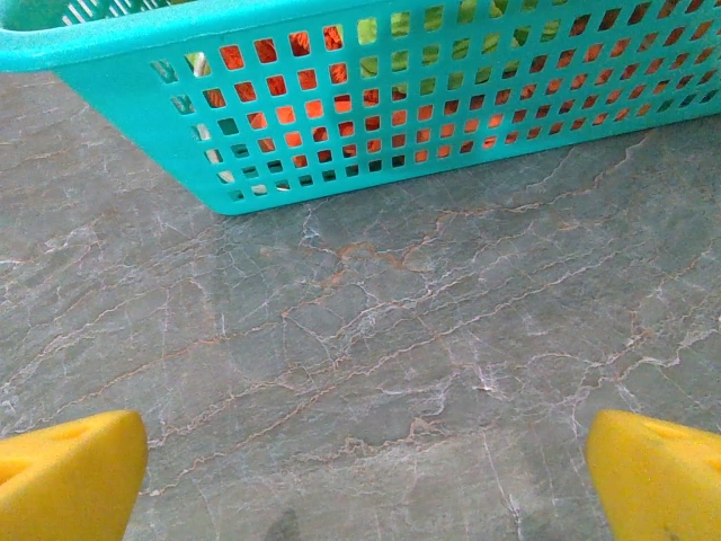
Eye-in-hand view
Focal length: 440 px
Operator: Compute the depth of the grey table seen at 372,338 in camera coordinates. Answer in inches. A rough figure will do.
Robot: It's about 7 in away.
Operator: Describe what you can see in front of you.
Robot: A teal plastic basket with a grid of holes sits on a grey, stone-like surface with pale and brownish veins. Orange, red and green items show through its holes. Two yellow gripper fingers reach in from the lower corners, with empty surface between them.
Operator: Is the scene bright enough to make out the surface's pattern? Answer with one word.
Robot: Yes
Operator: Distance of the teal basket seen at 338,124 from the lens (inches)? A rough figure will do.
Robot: Estimated at 7 in.
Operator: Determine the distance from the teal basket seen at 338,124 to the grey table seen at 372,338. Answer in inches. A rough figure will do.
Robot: Estimated: 3 in.
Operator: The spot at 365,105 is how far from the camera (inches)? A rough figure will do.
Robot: 7 in, roughly.
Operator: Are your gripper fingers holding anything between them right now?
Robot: No, there is nothing held between them.
